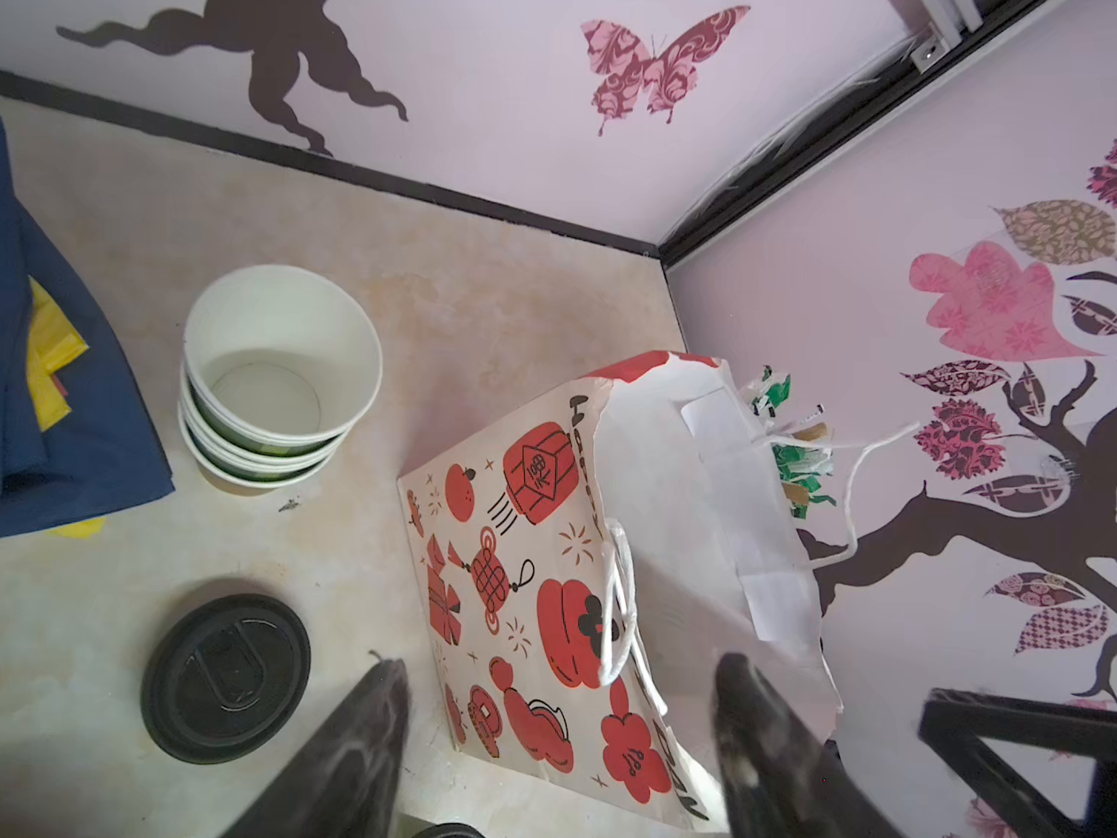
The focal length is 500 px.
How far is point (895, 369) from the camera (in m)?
0.62
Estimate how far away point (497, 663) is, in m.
0.33
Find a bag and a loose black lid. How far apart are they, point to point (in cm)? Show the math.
Bag: pixel (531, 598), depth ≈ 29.2 cm
Loose black lid: pixel (226, 677), depth ≈ 30.2 cm
Difference across the image ≈ 19.2 cm
Depth difference = 30.2 - 29.2 = 1.0 cm
Total distance = √(difference across the image² + depth difference²) = √(19.2² + 1.0²) = 19.2 cm
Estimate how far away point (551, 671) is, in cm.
28.7
